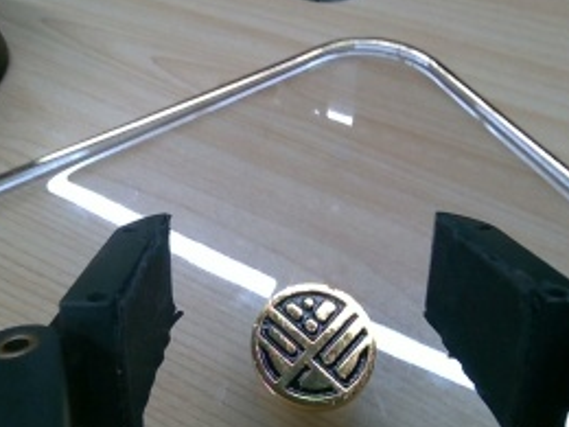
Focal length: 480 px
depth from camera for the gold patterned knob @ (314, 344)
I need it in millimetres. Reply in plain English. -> It's about 126mm away.
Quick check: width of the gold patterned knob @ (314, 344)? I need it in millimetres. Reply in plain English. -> 33mm wide.
